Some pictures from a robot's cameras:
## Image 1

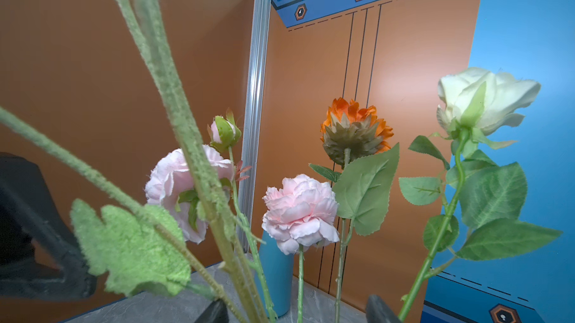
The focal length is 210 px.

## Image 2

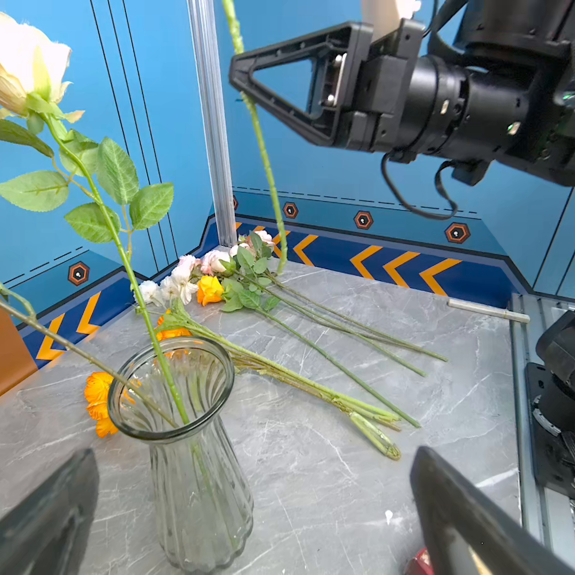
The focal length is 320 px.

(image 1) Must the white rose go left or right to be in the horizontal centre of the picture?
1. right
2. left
2. left
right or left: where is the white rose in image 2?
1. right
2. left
2. left
